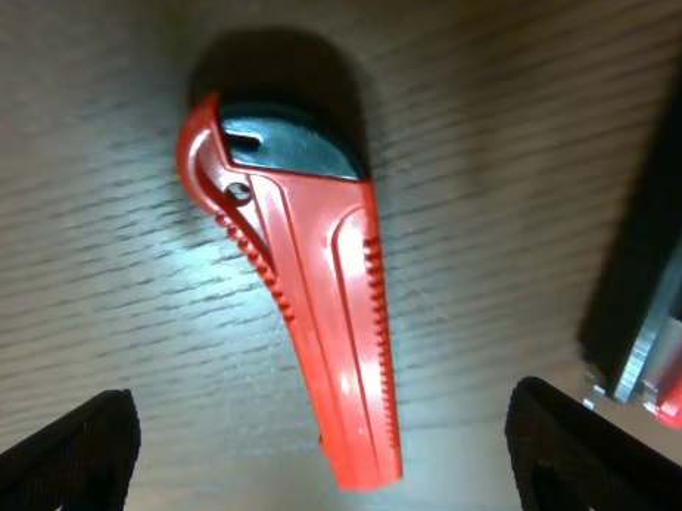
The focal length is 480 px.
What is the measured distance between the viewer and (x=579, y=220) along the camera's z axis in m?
0.122

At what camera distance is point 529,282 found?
5.19 inches

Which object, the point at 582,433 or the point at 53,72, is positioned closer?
the point at 582,433

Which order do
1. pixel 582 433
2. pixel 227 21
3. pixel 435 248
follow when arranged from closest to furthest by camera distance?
pixel 582 433
pixel 227 21
pixel 435 248

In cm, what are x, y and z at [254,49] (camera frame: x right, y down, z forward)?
(-1.8, -4.1, 9.4)

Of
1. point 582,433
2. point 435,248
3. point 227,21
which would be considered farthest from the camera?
point 435,248

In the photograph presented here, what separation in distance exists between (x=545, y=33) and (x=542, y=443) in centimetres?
7.7

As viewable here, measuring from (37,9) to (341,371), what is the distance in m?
0.106

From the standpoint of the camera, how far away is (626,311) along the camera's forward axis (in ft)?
0.408

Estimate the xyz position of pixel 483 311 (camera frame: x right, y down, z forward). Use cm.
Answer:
(4.0, 1.6, 13.7)

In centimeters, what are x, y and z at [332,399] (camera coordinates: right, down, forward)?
(-0.3, 4.1, 13.7)

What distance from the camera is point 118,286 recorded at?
4.91 inches

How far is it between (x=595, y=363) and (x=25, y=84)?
158 millimetres

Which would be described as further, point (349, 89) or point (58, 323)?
point (58, 323)

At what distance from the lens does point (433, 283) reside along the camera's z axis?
0.130m

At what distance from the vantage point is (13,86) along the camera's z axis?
9.5 cm

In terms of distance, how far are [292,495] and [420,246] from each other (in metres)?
0.119

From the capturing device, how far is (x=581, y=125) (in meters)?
0.108

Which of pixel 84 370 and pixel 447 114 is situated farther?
pixel 84 370

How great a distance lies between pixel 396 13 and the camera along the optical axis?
0.093 m

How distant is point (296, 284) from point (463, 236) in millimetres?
44

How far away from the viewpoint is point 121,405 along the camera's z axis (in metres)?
0.091
